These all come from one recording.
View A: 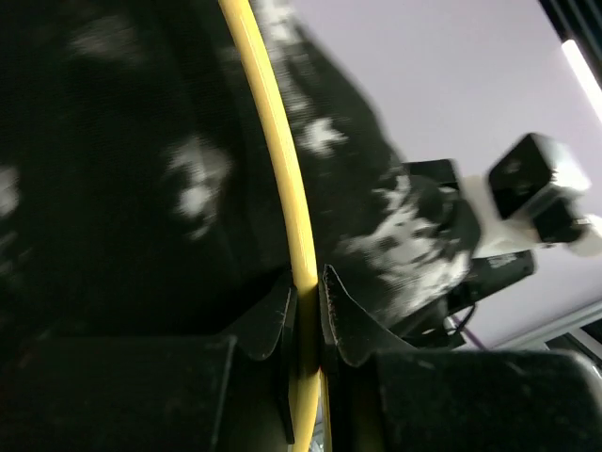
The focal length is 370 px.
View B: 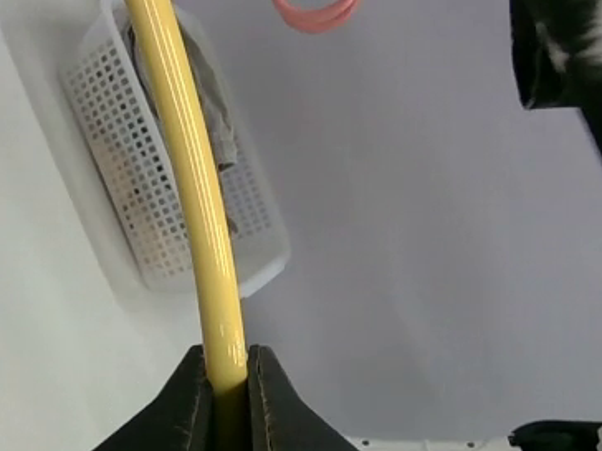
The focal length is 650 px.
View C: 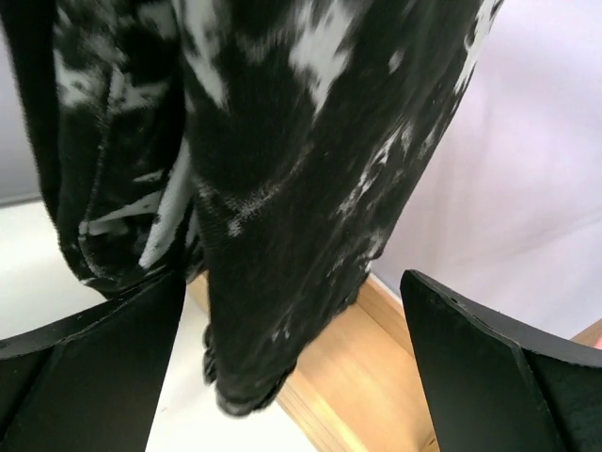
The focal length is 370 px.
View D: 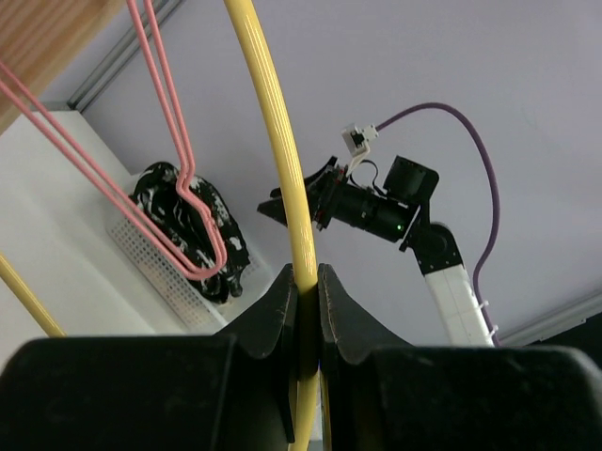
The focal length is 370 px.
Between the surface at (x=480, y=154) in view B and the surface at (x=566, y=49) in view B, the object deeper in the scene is the surface at (x=480, y=154) in view B.
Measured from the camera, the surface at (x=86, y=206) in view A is 4.4 in away.
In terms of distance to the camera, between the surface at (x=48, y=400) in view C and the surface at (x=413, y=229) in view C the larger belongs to the surface at (x=413, y=229) in view C.
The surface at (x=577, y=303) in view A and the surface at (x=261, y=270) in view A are 36.6 in apart.
